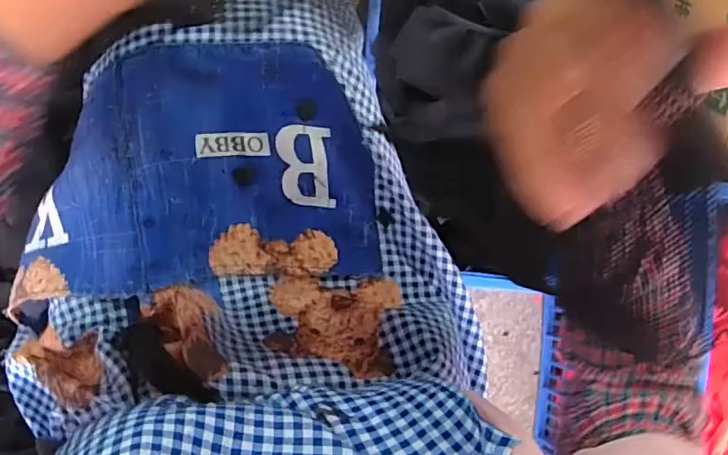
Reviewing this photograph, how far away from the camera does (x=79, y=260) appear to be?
0.388m

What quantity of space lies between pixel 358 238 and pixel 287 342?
0.103 meters

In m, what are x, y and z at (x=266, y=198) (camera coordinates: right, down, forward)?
(-0.075, -0.022, 0.428)

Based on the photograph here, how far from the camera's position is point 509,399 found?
3.925 ft

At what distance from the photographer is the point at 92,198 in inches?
14.78

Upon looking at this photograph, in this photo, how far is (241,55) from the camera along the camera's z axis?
394 mm

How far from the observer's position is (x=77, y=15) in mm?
157

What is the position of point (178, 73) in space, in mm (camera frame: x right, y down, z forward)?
(-129, -111, 377)

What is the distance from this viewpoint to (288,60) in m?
0.408

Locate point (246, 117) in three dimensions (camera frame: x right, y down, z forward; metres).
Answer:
(-0.086, -0.082, 0.411)

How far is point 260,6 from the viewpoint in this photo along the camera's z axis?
0.408 meters

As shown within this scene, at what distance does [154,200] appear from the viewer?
381 mm

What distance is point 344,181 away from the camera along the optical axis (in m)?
0.435
